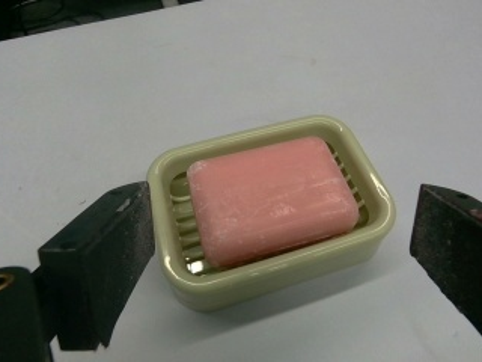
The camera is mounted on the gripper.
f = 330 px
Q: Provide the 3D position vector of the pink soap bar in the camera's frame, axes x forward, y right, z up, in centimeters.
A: (15.5, 1.2, -1.1)
